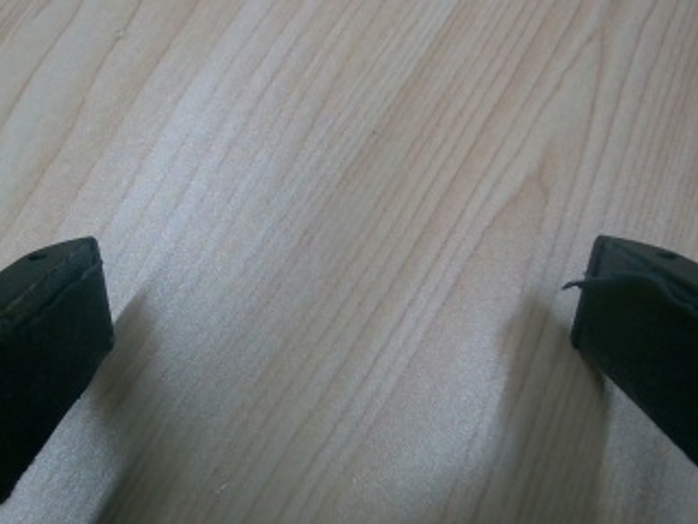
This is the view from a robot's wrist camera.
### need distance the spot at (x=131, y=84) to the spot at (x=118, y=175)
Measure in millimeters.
Roughly 28 millimeters.

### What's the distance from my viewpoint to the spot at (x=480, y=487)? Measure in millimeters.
Roughly 91 millimeters.

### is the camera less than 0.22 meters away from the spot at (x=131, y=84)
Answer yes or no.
yes

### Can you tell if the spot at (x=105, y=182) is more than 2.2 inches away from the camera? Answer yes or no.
yes

